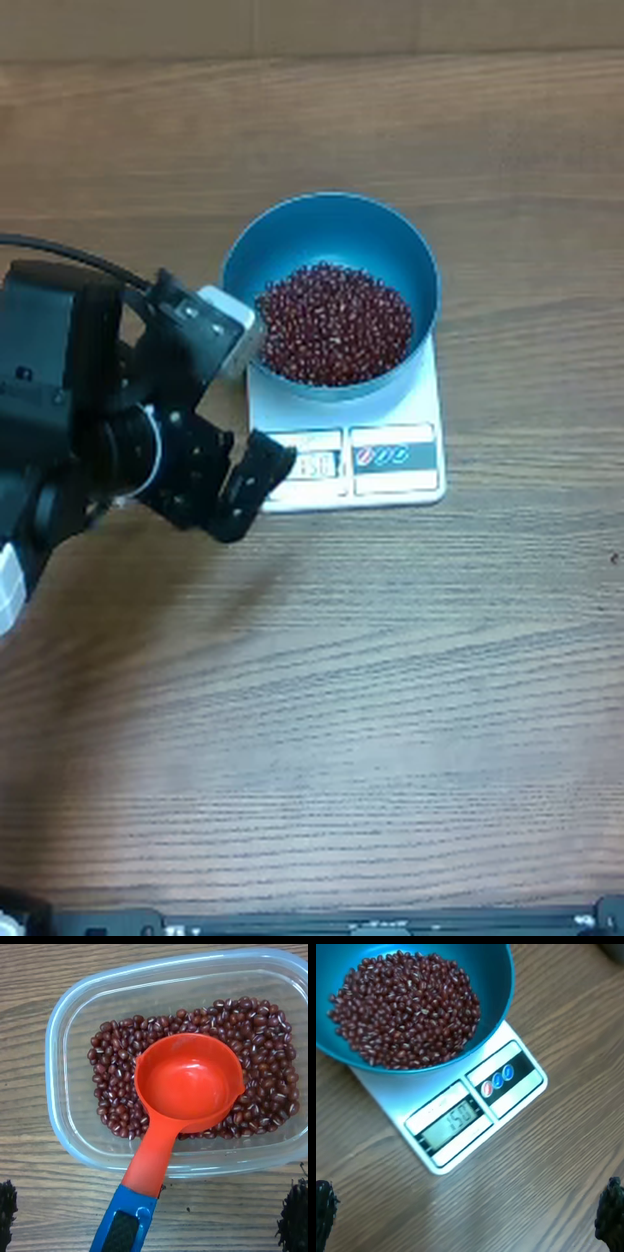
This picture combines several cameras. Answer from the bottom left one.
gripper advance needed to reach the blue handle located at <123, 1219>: 0.02 meters
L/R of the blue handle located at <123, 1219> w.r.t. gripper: left
